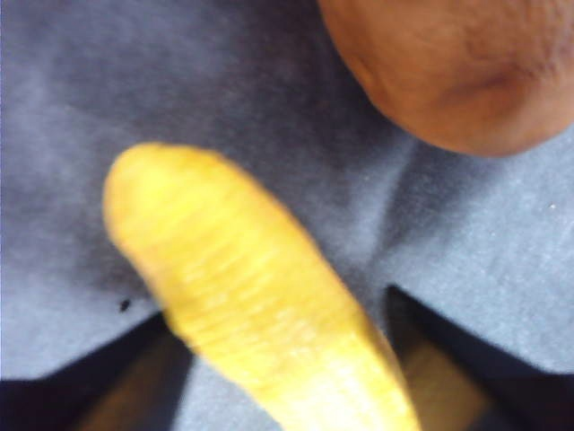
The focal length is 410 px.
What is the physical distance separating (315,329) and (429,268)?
0.239 feet

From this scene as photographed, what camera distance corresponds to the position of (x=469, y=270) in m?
0.171

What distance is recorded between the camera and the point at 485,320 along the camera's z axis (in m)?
0.184

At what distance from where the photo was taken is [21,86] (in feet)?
0.329

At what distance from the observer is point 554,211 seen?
176 millimetres

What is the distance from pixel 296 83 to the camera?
0.122 m

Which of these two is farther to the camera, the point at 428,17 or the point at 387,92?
the point at 387,92

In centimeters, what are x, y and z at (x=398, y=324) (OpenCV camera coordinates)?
(2.9, 3.0, 11.4)

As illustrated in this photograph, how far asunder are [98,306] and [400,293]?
9.1cm

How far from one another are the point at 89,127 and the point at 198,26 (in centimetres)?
3.9

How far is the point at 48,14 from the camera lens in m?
0.098

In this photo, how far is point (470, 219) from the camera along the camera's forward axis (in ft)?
0.531

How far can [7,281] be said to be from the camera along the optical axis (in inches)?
4.46

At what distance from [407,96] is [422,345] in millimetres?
60

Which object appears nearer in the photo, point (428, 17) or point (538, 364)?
point (428, 17)

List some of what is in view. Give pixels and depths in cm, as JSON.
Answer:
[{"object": "potato", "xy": [456, 73], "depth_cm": 8.1}, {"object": "corn", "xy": [252, 306], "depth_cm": 10.4}]

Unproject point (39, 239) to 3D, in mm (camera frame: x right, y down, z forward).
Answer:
(-70, 6, 113)

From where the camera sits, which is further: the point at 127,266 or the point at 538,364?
the point at 538,364
